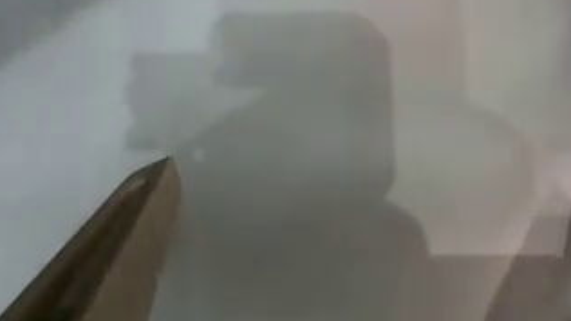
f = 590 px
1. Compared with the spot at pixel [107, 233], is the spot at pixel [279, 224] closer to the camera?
No.
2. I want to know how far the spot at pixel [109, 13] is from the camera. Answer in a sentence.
The estimated depth of the spot at pixel [109, 13] from the camera is 172 mm.
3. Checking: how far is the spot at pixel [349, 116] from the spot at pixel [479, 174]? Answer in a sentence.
The actual distance between the spot at pixel [349, 116] and the spot at pixel [479, 174] is close to 37 mm.
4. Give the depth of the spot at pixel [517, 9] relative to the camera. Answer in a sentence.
The spot at pixel [517, 9] has a depth from the camera of 158 mm.
